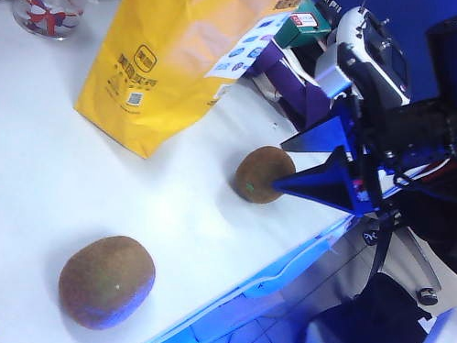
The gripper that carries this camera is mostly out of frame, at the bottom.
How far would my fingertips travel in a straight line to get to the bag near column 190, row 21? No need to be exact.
Roughly 26 centimeters.
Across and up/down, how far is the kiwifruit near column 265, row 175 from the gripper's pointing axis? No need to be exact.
9 centimeters to the right, then 15 centimeters down.
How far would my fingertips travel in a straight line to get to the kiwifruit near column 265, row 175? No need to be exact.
Roughly 35 centimeters.
